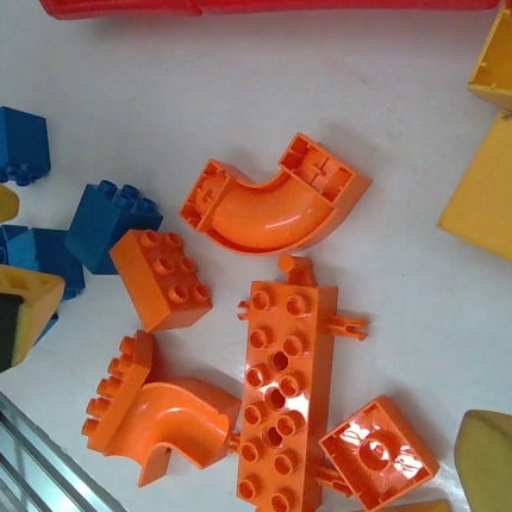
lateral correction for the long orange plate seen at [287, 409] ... right
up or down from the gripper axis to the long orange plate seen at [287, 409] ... down
